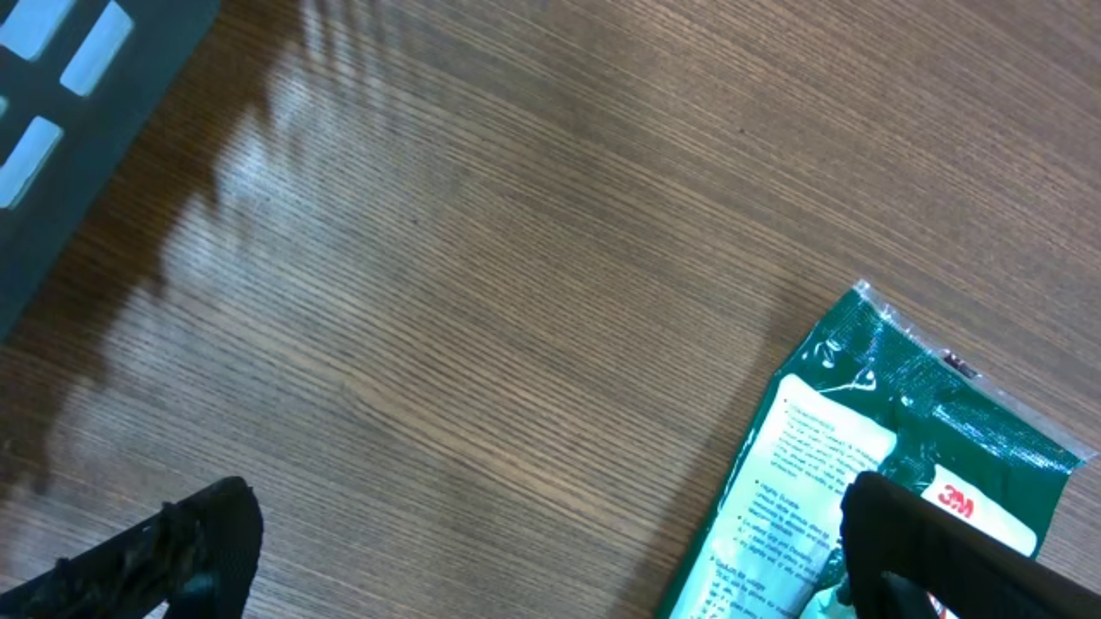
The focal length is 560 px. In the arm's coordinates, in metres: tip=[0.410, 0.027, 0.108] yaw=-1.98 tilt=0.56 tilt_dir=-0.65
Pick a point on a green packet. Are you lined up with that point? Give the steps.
Green packet: pixel (878, 404)
Spot straight below the gripper: (503, 424)
Offset right in the image ≈ 0.153 m
Offset up in the image ≈ 0.007 m
Image right, in the arm's axes = (cos(yaw), sin(yaw)) = (cos(-1.98), sin(-1.98)) = (-0.398, -0.917)
Image up, in the arm's axes = (-sin(yaw), cos(yaw)) = (0.917, -0.398)
Move = offset right × image right + offset up × image up = 0.153 × (-0.398, -0.917) + 0.007 × (0.917, -0.398) = (-0.054, -0.143) m
Goal = tip + move = (0.410, 0.027) + (-0.054, -0.143) = (0.356, -0.116) m
Distance to move = √((-0.054)² + (-0.143)²) = 0.153 m
Lined up (within 0.02 m)? 0.153 ≥ 0.02, so no
